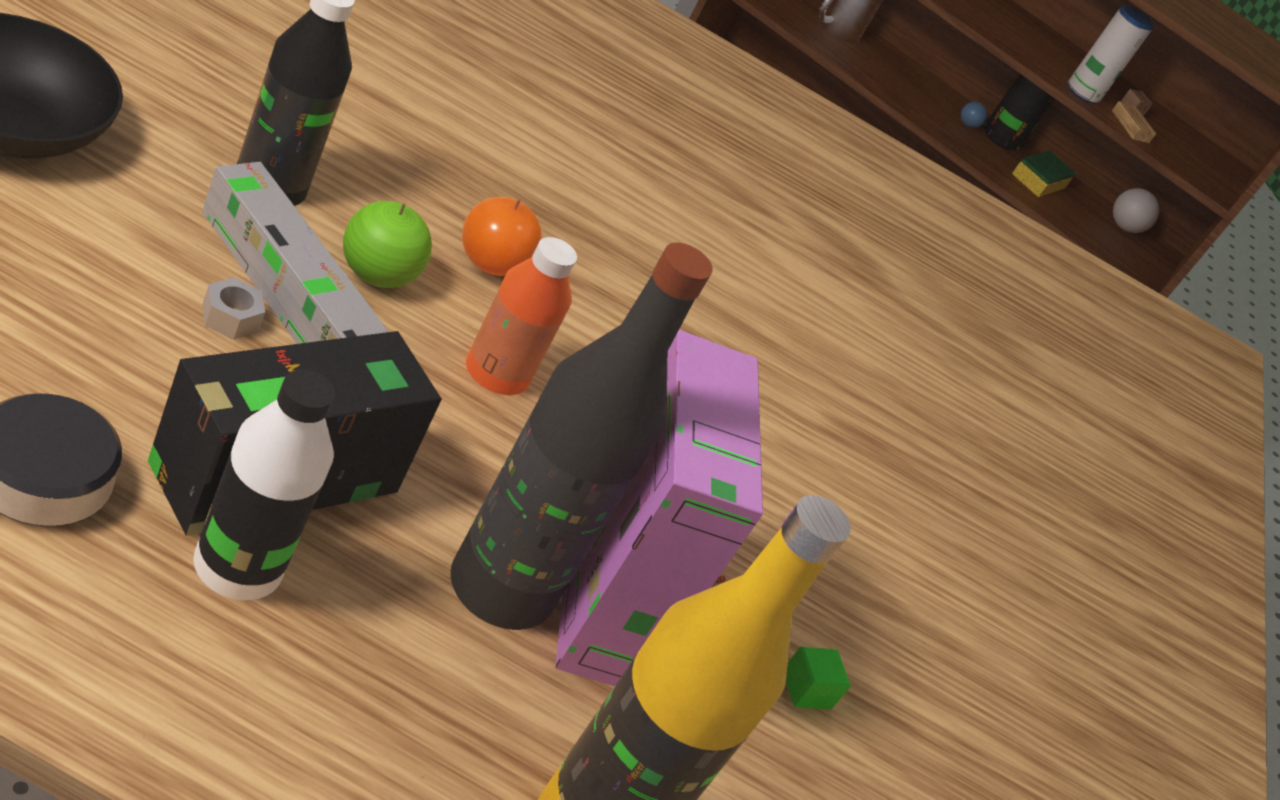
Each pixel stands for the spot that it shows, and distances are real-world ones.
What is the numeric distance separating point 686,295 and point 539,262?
27.8 centimetres

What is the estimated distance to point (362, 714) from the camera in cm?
96.2

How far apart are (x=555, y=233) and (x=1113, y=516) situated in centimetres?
56.6

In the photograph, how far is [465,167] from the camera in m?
1.408

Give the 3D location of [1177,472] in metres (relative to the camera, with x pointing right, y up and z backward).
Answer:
(0.522, -0.070, -1.544)

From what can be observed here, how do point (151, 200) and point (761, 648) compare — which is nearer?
point (761, 648)

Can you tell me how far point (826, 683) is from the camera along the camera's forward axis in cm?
110.0

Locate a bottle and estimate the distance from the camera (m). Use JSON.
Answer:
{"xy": [300, 97], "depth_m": 1.193}

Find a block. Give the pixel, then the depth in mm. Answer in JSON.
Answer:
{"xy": [816, 678], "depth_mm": 1098}

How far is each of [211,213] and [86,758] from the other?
481mm

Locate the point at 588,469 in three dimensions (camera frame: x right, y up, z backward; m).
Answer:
(-0.031, -0.042, -0.955)

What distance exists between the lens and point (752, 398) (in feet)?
3.349

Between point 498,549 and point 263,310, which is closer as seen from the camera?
point 498,549

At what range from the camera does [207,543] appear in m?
0.967

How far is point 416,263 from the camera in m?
1.219

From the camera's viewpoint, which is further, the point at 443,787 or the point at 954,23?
the point at 954,23

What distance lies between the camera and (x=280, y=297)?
1.165 metres

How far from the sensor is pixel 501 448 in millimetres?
1175

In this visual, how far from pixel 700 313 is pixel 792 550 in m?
0.632
